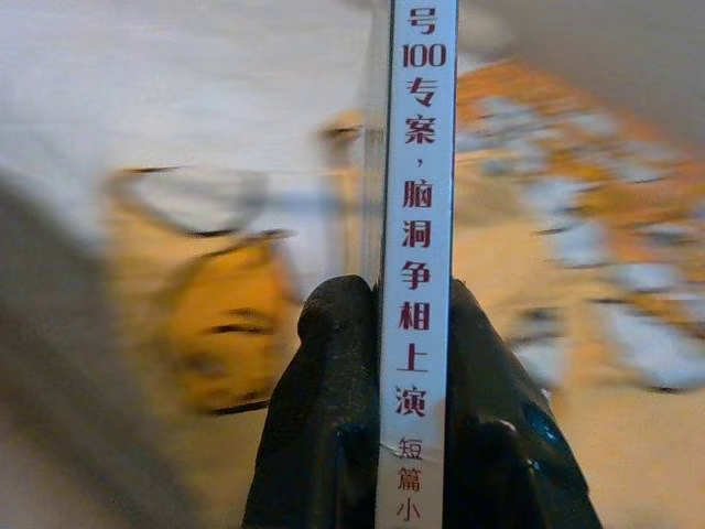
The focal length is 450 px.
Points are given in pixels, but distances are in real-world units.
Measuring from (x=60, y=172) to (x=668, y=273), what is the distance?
695 millimetres

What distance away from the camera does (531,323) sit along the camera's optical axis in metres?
0.38

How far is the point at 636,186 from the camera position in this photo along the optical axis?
2.540 ft

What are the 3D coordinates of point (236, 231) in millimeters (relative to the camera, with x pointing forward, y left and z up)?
(388, 102, 31)

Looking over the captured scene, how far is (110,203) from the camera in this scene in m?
0.42

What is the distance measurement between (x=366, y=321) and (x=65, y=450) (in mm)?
712

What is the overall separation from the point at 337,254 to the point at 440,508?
32.8 cm

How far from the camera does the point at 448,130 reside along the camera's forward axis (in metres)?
0.07

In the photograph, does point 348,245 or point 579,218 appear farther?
point 579,218

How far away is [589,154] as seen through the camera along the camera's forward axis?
83.3cm

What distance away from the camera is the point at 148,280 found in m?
0.37

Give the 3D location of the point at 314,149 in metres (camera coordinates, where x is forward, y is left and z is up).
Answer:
(0.557, 0.050, 0.148)

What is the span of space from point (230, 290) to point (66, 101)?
0.33m

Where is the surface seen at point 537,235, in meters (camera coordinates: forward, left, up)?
(0.475, -0.193, 0.035)

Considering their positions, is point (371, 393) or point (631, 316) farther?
point (631, 316)

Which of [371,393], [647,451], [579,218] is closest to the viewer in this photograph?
[371,393]

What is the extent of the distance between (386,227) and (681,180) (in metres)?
1.02

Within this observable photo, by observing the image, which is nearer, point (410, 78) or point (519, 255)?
point (410, 78)

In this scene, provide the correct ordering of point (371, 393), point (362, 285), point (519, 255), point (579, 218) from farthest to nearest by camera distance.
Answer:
point (579, 218)
point (519, 255)
point (362, 285)
point (371, 393)

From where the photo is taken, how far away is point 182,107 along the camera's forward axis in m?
0.55

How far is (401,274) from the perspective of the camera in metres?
0.07

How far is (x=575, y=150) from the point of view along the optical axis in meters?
0.83

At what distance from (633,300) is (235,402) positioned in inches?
16.75
